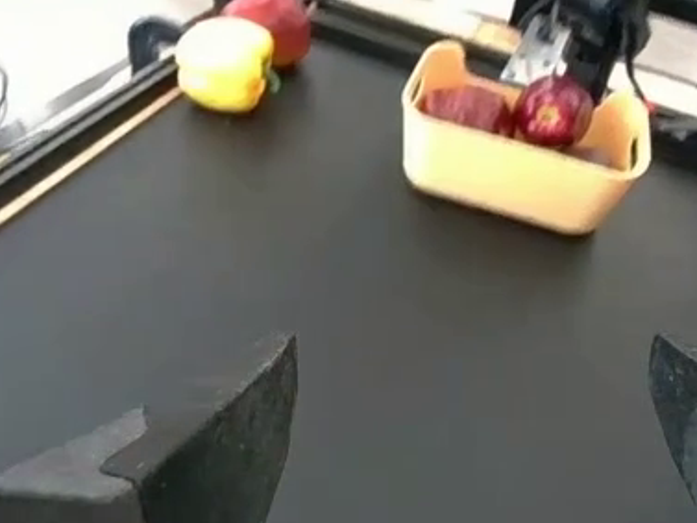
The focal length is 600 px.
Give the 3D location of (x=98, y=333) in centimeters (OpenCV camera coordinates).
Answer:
(-15.4, 4.5, 39.5)

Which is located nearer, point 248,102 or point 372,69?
point 248,102

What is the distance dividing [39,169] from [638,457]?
476 millimetres

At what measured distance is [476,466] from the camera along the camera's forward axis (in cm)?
35.0

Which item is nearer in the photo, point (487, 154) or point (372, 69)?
point (487, 154)

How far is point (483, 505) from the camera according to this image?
335 millimetres

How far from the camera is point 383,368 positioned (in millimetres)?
393

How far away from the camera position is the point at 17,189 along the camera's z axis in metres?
0.470

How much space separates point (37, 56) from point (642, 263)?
7.425 feet

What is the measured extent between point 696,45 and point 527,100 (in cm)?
56.8

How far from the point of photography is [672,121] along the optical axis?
0.606m

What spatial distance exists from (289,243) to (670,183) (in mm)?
385

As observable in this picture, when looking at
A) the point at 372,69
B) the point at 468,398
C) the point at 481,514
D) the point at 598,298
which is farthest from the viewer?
the point at 372,69

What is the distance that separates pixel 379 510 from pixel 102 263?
253 mm

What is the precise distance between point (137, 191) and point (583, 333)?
1.175 ft

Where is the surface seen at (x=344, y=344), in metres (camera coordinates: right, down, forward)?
(-0.001, 0.055, 0.403)

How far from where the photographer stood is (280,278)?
1.440 feet

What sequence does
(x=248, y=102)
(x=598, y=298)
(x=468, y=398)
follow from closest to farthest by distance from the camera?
(x=468, y=398) → (x=598, y=298) → (x=248, y=102)

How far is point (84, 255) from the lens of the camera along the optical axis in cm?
43.9

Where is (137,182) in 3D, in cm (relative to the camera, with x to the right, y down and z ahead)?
(-16.4, -6.3, 49.5)

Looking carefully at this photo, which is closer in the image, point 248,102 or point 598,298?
point 598,298

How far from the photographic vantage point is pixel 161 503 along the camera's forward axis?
6.4cm

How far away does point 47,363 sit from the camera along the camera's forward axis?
1.242ft
